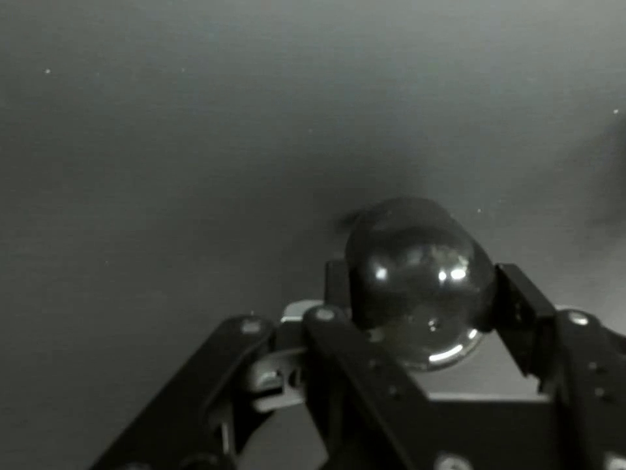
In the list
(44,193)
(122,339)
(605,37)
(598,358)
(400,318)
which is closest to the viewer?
(598,358)

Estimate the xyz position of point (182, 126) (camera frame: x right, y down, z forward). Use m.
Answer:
(-0.054, -0.045, 0.202)

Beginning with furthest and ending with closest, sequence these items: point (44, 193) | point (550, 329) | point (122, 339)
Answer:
1. point (122, 339)
2. point (44, 193)
3. point (550, 329)

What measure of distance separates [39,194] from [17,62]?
0.054 m

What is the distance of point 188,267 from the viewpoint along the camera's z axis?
8.85 inches

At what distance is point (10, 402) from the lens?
9.96 inches

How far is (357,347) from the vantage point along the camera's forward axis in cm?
10.2

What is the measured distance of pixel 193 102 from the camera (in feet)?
0.651

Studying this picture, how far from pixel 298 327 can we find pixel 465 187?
118 millimetres

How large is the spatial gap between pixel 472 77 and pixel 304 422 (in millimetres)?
189

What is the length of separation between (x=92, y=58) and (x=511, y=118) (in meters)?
0.171

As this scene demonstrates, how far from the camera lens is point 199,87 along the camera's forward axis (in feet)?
0.644

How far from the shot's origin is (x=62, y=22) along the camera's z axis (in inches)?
7.45

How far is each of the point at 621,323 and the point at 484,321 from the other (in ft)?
0.418

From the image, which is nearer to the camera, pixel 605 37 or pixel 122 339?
pixel 605 37

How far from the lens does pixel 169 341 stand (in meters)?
0.239

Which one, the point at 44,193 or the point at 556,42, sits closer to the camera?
the point at 556,42

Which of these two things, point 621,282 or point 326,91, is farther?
point 621,282

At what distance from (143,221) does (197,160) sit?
0.038 m

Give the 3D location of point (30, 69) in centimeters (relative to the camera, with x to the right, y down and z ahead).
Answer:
(-11.1, -6.5, 19.5)

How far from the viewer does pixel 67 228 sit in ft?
0.719

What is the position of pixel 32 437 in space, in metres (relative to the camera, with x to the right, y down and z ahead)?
(-0.148, 0.107, 0.261)

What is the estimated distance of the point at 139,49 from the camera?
19.2 cm
